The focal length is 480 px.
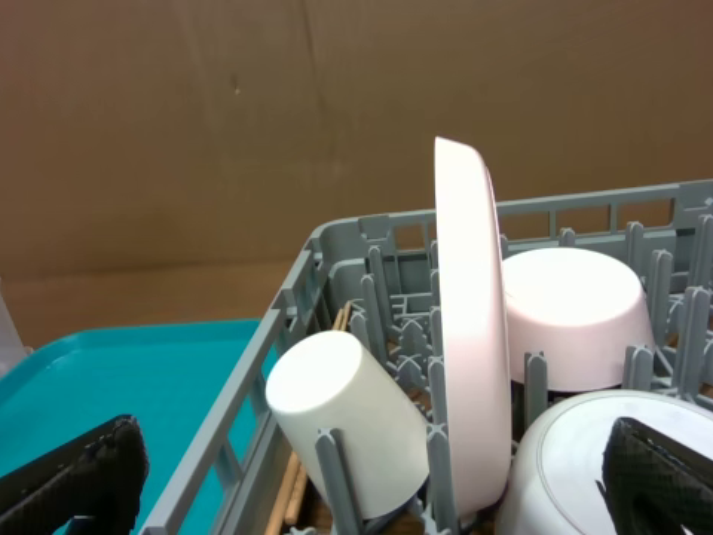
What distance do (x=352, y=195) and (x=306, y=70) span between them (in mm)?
157

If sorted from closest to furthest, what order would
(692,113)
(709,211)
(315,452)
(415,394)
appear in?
1. (315,452)
2. (415,394)
3. (709,211)
4. (692,113)

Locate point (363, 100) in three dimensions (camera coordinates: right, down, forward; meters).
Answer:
(0.008, -0.194, 0.558)

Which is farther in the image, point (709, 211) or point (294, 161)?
point (294, 161)

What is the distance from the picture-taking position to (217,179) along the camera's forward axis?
634 millimetres

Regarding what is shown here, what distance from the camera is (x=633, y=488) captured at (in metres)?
0.083

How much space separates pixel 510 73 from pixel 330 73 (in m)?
0.201

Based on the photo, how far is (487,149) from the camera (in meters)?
0.559

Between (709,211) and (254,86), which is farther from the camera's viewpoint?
(254,86)

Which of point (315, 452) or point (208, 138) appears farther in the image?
point (208, 138)

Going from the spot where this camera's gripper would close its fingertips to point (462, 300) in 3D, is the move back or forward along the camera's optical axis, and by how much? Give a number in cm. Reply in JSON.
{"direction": "forward", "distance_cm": 6.6}

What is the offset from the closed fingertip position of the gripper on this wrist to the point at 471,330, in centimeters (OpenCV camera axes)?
(3.5, -1.3, 6.5)

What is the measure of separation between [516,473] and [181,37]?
0.571m

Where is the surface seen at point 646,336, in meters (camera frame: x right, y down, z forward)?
(0.179, 0.042, 0.288)

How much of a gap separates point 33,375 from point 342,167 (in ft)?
1.319

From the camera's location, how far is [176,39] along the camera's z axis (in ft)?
1.838

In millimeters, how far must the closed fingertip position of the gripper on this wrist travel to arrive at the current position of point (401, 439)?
172

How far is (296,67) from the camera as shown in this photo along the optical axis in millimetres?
553

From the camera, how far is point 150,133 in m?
0.620

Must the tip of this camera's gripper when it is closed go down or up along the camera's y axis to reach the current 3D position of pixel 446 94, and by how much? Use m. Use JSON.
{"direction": "up", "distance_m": 0.230}

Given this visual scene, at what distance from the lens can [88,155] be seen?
651mm

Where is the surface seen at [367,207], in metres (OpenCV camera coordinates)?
(0.015, -0.077, 0.618)

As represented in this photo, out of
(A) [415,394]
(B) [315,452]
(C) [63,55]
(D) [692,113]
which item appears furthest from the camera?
(C) [63,55]

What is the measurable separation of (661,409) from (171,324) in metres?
0.452

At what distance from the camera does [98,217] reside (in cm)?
69.5

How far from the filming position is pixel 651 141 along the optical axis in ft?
1.721

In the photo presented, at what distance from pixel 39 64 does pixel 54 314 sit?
1.037 feet
